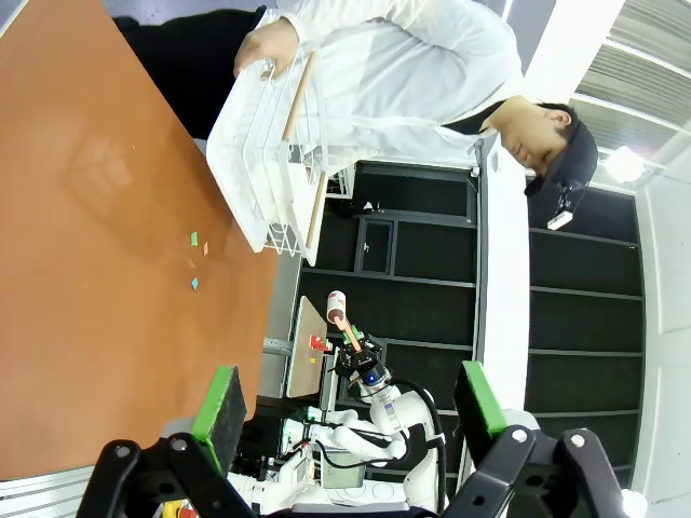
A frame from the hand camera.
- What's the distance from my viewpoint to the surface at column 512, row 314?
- 3.02 metres.
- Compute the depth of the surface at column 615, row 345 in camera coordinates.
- 2.92 metres.
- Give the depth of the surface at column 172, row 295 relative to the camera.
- 0.68 metres.
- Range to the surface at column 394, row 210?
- 3.46 metres.
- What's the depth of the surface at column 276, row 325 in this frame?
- 2.01 metres.
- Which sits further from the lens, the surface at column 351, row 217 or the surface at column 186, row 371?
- The surface at column 351, row 217.
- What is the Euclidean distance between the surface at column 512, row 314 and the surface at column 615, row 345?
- 1.14 metres.
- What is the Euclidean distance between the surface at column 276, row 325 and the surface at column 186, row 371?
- 1.27 metres.
